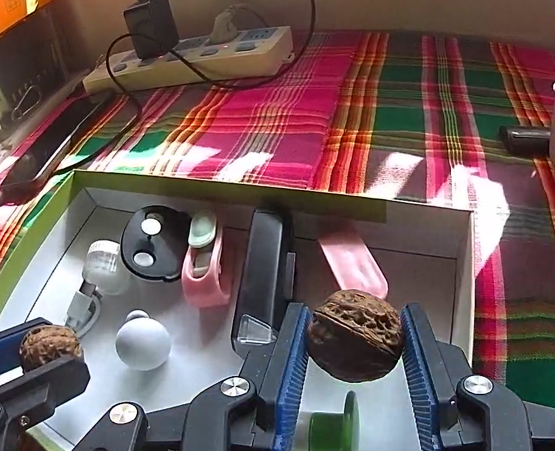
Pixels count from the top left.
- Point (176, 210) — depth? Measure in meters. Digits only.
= 0.208
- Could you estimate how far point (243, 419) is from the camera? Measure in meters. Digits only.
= 0.076
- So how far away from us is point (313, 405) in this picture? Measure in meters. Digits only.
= 0.138
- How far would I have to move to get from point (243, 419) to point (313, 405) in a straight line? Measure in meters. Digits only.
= 0.072
